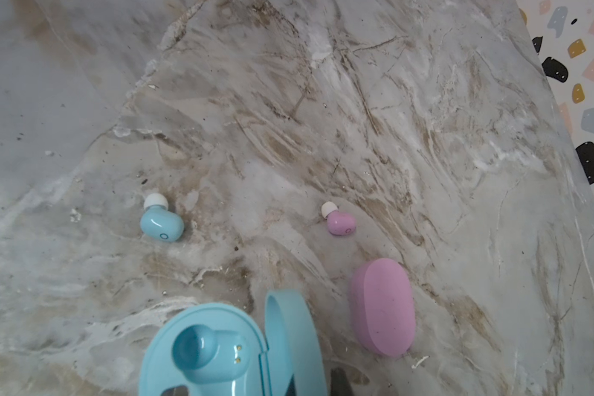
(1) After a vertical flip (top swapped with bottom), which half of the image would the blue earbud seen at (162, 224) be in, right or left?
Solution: left
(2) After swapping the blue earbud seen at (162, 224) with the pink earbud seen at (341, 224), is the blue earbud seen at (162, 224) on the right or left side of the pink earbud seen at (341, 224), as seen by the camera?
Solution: right
